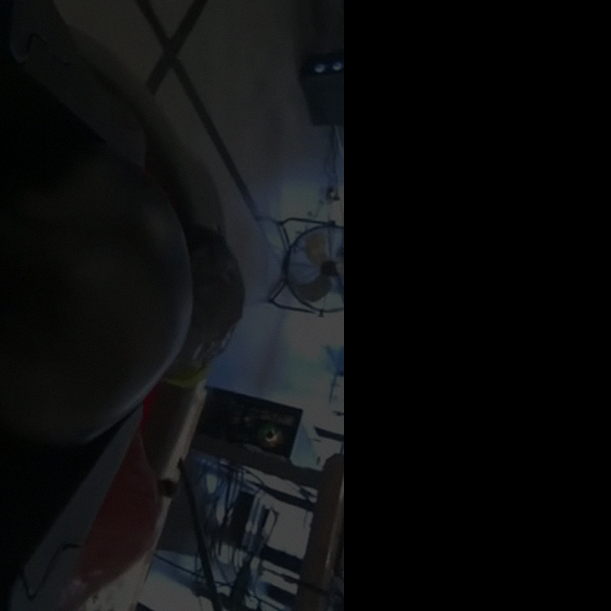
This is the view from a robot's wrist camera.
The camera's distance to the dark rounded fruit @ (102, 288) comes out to 2.9 inches.
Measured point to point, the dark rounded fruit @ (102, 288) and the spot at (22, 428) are 0.9 inches apart.
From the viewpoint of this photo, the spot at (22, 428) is 3.0 inches away.
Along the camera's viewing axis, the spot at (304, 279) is 114.6 inches out.
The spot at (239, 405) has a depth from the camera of 93.2 inches.
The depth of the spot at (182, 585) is 91.8 inches.
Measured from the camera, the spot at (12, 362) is 2.9 inches away.
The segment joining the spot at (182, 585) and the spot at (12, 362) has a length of 101.6 inches.
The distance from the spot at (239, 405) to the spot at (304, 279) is 38.2 inches.
